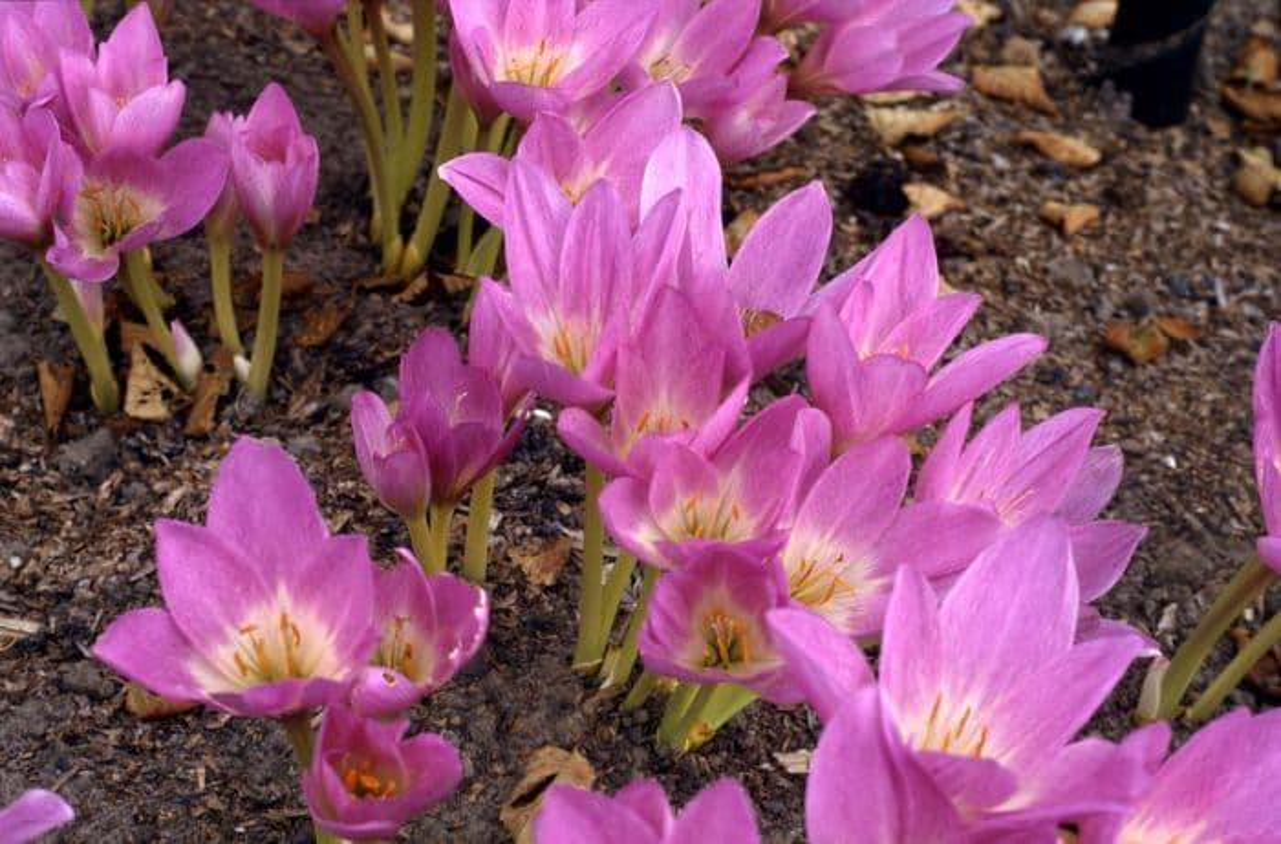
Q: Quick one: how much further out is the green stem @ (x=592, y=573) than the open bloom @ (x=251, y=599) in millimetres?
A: 117 millimetres
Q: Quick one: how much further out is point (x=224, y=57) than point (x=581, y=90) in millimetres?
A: 341 millimetres
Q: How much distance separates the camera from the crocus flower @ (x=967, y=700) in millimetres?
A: 686 millimetres
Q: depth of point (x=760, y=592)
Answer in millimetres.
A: 701 millimetres
